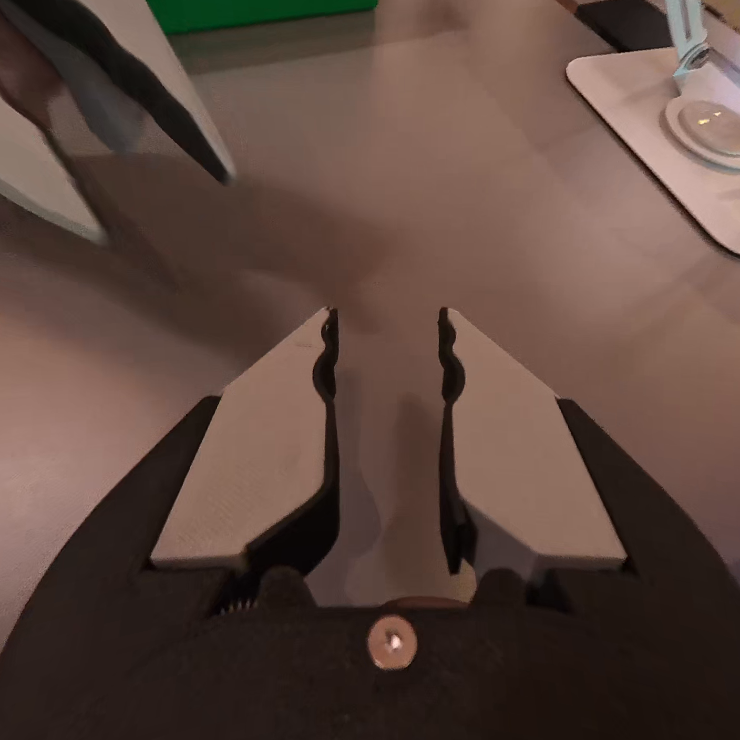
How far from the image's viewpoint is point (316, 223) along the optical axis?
24.3cm

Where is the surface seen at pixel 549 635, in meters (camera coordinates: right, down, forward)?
(0.022, 0.031, 0.051)

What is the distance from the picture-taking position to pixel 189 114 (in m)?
0.131

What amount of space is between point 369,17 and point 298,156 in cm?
18.3

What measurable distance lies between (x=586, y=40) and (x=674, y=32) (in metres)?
0.087

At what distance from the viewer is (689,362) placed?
0.758 feet

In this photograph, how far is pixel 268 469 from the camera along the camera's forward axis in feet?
0.258

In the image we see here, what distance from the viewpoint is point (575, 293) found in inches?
9.55

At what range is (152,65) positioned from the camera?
0.129m

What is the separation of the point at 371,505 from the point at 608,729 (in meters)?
0.142

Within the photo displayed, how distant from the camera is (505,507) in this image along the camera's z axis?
70mm

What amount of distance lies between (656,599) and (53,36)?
8.75 inches

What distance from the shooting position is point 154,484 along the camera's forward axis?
0.076 metres

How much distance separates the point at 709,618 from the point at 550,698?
27 millimetres

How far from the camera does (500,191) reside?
272mm

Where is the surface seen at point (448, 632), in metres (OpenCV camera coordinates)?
(0.010, 0.031, 0.052)

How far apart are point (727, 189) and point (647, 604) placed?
1.210 feet

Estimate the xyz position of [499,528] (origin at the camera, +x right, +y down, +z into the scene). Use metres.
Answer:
(0.021, 0.025, 0.067)
